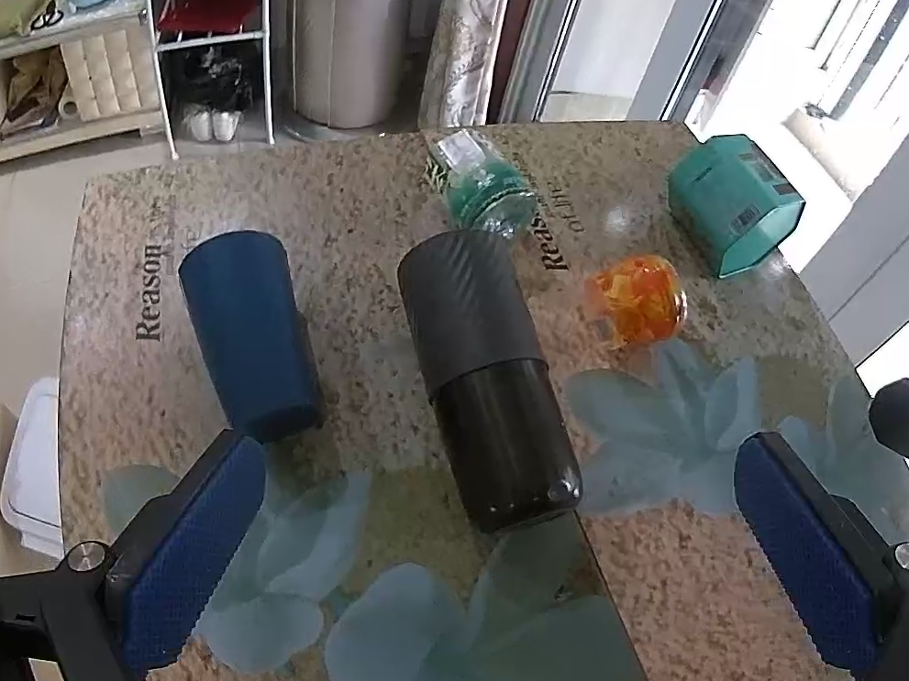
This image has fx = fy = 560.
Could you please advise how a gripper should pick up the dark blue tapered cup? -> Grip gently across its sides.
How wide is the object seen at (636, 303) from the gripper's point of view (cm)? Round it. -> approximately 6 cm
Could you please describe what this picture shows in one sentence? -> A gripper with two blue-padded fingers is held over a speckled table with a floral pattern, on which several containers and other small items are lying.
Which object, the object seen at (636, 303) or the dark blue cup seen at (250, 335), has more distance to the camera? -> the object seen at (636, 303)
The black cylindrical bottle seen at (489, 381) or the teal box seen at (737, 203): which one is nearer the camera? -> the black cylindrical bottle
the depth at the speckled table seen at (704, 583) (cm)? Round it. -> approximately 31 cm
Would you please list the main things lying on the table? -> Blue cup, black cylindrical container, green-and-clear plastic item, orange item, teal box.
